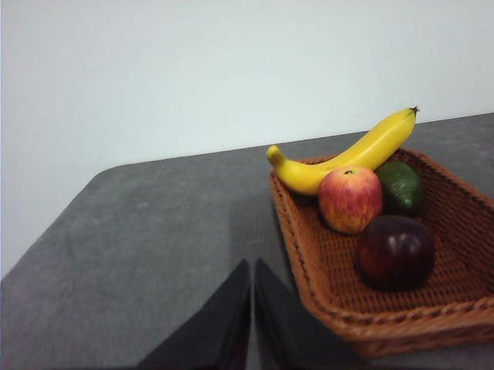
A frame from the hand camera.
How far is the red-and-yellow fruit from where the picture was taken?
14.2 in.
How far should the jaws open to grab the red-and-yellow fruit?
2.6 in.
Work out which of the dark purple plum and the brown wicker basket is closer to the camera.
The dark purple plum.
